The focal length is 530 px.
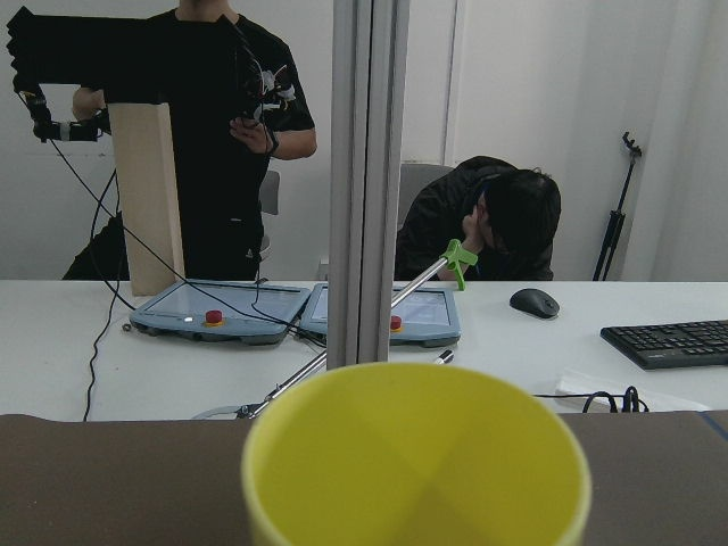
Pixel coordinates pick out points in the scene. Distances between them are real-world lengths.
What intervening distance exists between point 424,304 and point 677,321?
535mm

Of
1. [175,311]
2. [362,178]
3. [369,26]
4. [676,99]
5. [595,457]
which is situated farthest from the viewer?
[676,99]

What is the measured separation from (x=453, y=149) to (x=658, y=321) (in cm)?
147.5

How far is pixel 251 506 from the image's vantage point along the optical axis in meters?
0.120

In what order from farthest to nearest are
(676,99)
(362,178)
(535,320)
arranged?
(676,99) > (535,320) > (362,178)

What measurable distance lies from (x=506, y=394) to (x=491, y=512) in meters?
0.035

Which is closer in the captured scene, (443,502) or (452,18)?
(443,502)

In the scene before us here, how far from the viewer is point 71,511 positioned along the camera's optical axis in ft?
1.457

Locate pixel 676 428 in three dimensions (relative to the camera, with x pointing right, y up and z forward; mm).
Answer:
(343, -168, 581)

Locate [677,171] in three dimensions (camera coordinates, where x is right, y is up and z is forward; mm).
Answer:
(1295, 435, 2186)

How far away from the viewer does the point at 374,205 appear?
1.550 feet

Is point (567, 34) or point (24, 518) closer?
point (24, 518)

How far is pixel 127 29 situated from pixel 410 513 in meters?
1.061

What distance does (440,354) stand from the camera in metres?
0.938

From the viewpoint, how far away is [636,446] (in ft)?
1.808

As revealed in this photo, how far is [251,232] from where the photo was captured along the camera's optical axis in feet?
4.781

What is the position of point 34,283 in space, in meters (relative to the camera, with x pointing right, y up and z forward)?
(-0.749, -0.018, 1.199)

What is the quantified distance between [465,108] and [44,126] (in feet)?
5.573

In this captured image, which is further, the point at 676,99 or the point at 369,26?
the point at 676,99

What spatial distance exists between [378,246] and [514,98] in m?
2.125

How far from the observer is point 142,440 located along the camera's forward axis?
1.747ft

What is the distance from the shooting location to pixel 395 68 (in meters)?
0.430

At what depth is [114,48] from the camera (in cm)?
97.9
